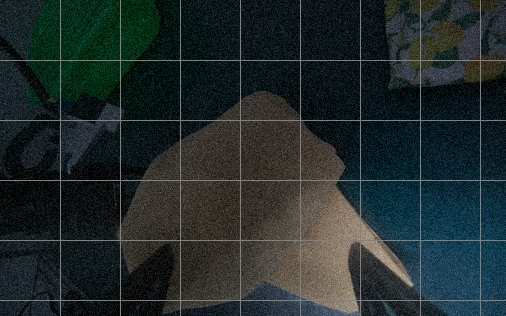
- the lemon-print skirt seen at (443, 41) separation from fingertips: 22 cm.
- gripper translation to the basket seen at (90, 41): 29 cm to the left / 11 cm up / 30 cm forward.
